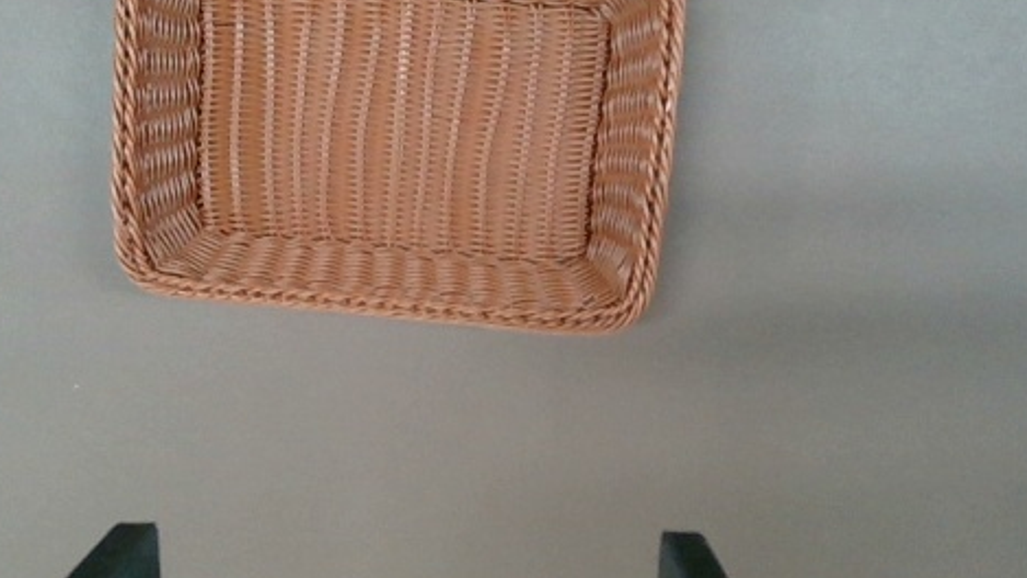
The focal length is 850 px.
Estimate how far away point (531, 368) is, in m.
0.612
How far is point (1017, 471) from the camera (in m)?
0.628
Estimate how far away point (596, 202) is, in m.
0.581
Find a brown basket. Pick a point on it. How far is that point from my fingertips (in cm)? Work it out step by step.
Where the fingertips would meet: pixel (411, 577), depth ≈ 16.4 cm
Brown basket: pixel (393, 114), depth ≈ 57.6 cm
Forward = object depth − fingertip depth = 57.6 − 16.4 = 41.2 cm
Right of the fingertips ≈ -3.8 cm
Down from the fingertips ≈ -15.8 cm
Straight-line distance = √(forward² + right² + down²) = √(41.2² + (-3.8)² + (-15.8)²) = 44.3 cm
